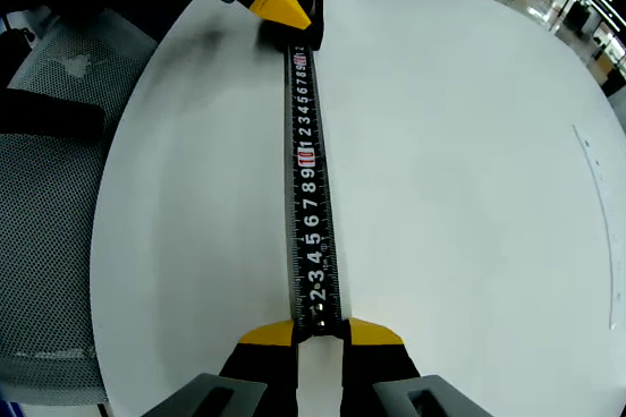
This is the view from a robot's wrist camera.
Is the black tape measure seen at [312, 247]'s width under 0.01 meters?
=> No
